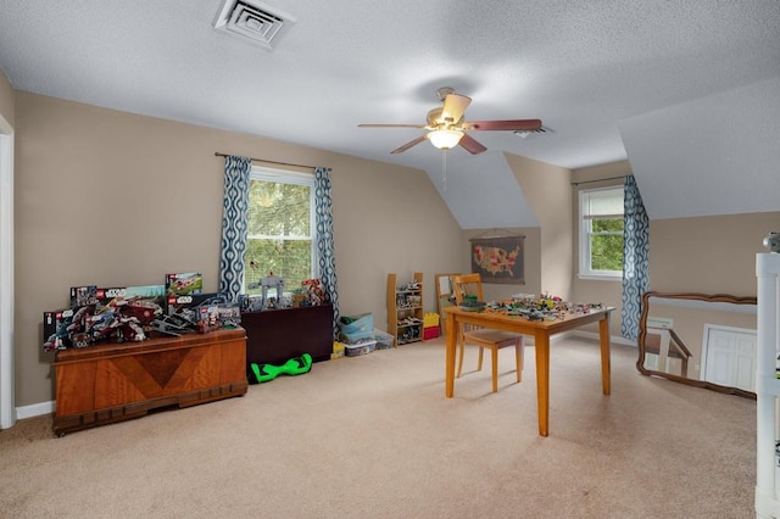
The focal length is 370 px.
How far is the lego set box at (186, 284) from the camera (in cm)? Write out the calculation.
Edge pixels: (165, 285), (203, 283)
Real size ~ 34.9 cm
Size in pixels = sqrt((203 - 165)**2 + (285 - 283)**2) = 38 px
Distance from the camera = focal length * real size / size in pixels = 370 * 34.9 / 38 = 339.8 cm
